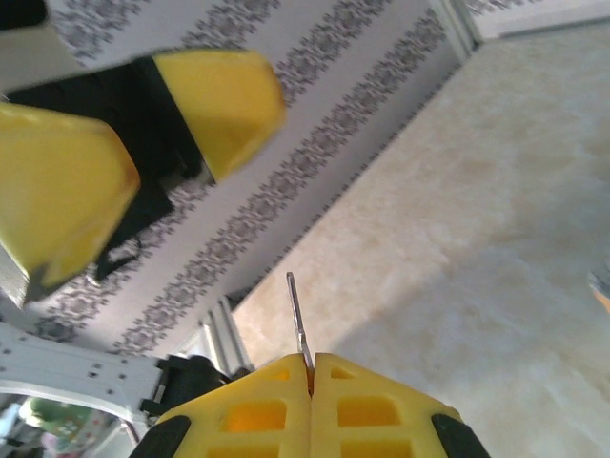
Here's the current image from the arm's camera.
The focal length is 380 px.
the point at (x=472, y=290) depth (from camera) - 40.8 centimetres
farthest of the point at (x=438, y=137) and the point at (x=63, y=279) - the point at (x=438, y=137)
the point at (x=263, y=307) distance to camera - 65.4 centimetres
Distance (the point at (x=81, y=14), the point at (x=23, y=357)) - 47.1 centimetres
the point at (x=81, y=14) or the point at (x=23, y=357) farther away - the point at (x=81, y=14)
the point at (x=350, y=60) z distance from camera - 71.2 centimetres
